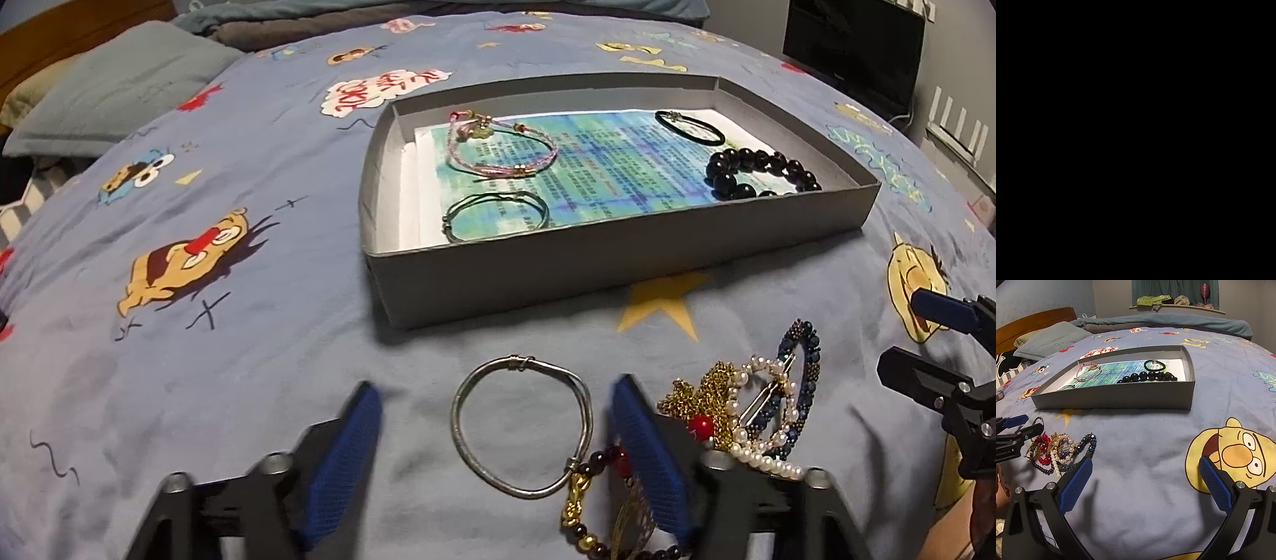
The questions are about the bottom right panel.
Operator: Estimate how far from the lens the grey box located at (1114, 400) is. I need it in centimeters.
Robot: I'd say 16.1 centimeters.
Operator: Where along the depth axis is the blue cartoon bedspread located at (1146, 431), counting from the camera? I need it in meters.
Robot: It's about 0.142 meters away.
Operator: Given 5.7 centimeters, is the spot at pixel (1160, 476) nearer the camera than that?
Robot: no
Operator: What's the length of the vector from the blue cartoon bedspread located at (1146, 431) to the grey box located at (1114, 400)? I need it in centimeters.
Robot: Estimated: 5.6 centimeters.
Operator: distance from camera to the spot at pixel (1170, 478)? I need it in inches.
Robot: Estimated at 4.5 inches.
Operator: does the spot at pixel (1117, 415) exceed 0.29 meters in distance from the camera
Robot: no
